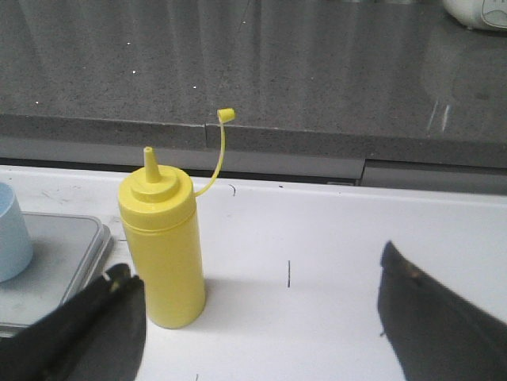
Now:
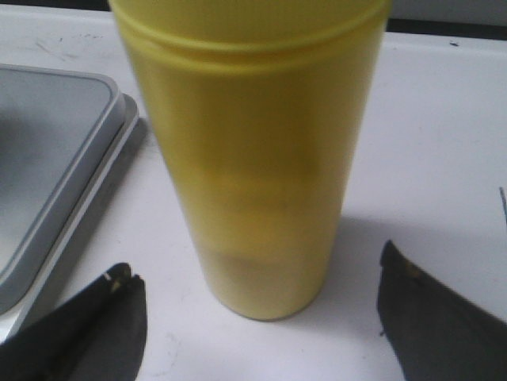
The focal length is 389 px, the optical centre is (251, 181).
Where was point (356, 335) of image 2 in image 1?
[215, 331]
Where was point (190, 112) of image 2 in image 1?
[140, 245]
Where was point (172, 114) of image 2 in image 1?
[134, 245]
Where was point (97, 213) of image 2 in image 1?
hidden
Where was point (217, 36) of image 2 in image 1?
[146, 229]
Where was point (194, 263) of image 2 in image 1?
hidden
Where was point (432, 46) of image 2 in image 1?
[270, 186]
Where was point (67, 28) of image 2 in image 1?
[61, 182]
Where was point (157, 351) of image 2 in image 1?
hidden
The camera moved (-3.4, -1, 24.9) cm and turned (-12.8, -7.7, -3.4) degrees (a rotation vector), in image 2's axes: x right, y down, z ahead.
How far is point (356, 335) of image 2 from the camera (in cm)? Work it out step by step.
Match in image 1: (215, 331)
Lens distortion: small
With the camera's turn undone = (215, 331) rotated by (12.8, 7.7, 3.4) degrees = (262, 236)
Shift in y = 236 - 335 = -99 px
Pixels from centre = 236 - 181 = 55 px
Depth = (focal length · move down - pixels from centre · move ahead) / shift = (389 · (-1) - 55 · 24.9) / (-99) = (-389 - 1369.5) / (-99) = -1758.5 / (-99) = 17.8 cm
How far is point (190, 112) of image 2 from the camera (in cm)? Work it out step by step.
Match in image 1: (140, 245)
Lens distortion: small
With the camera's turn undone = (140, 245) rotated by (12.8, 7.7, 3.4) degrees = (195, 152)
Shift in y = 152 - 112 = 40 px
Pixels from centre = 152 - 181 = -29 px
Depth = (focal length · move down - pixels from centre · move ahead) / shift = (389 · (-1) - (-29) · 24.9) / 40 = (-389 - (-722.1)) / 40 = 333.1 / 40 = 8.3 cm
